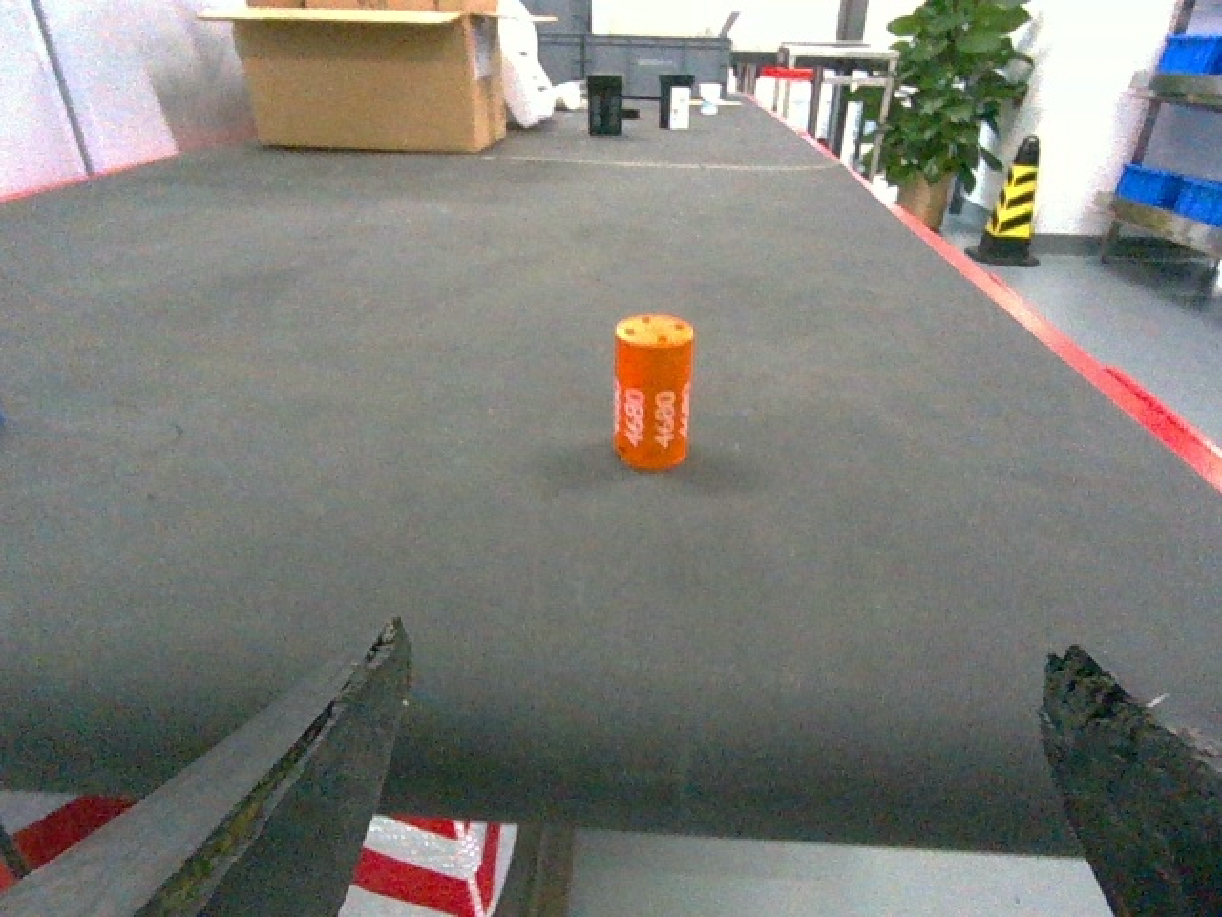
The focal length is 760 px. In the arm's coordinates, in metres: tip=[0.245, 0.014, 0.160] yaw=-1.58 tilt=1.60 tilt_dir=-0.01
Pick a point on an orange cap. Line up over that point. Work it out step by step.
Orange cap: pixel (653, 392)
Spot straight below the gripper: below the picture
Gap right in the picture ~ 0.006 m
Gap up in the picture ~ 0.328 m
Picture right, in the arm's axes = (cos(yaw), sin(yaw)) = (cos(-1.58), sin(-1.58)) = (-0.009, -1.000)
Picture up, in the arm's axes = (-sin(yaw), cos(yaw)) = (1.000, -0.009)
Move = gap right * picture right + gap up * picture up = 0.006 * (-0.009, -1.000) + 0.328 * (1.000, -0.009) = (0.328, -0.009) m
Target = tip + move = (0.245, 0.014) + (0.328, -0.009) = (0.573, 0.005) m
Length of the move = sqrt(0.328**2 + (-0.009)**2) = 0.328 m
Lined up to begin with (within 0.02 m)? 0.328 >= 0.02, so no
